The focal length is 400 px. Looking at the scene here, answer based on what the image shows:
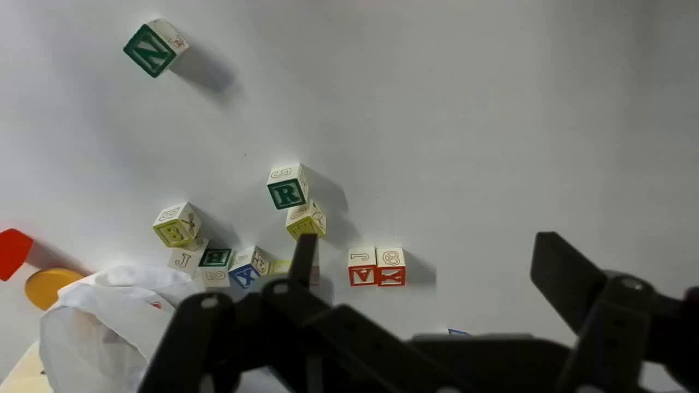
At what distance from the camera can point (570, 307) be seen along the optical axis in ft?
0.437

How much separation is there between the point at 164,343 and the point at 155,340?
1.058ft

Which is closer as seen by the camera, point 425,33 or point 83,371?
point 425,33

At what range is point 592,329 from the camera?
9.0cm

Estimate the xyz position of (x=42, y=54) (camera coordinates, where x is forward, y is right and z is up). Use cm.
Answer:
(33.2, -25.6, 12.0)

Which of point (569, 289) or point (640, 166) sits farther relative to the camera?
point (640, 166)

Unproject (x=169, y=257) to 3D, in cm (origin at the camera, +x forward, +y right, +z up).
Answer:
(45.0, -20.4, -6.6)

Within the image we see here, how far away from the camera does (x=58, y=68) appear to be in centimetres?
33.9

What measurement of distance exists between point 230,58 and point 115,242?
0.818ft

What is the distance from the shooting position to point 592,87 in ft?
1.153

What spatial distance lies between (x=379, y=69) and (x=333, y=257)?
217mm

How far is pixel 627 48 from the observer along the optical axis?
0.333 metres

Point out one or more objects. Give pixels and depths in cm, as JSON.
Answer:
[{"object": "white bag", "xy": [103, 310], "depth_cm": 34.6}, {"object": "yellow block", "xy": [306, 219], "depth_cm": 39.1}]

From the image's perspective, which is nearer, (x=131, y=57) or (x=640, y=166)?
(x=131, y=57)

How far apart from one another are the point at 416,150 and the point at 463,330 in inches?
10.94

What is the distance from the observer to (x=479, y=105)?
0.361 m

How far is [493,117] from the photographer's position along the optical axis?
36.7 centimetres

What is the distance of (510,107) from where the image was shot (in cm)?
36.1
